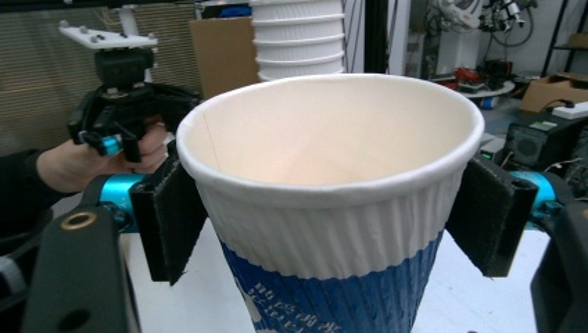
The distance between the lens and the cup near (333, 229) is 5 cm.
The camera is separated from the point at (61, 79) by 214 cm.
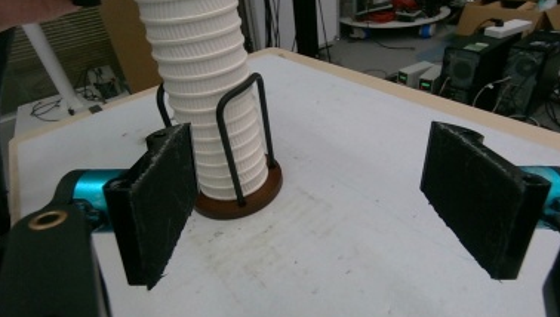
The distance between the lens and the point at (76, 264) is 5 cm.
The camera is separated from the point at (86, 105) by 197 cm.
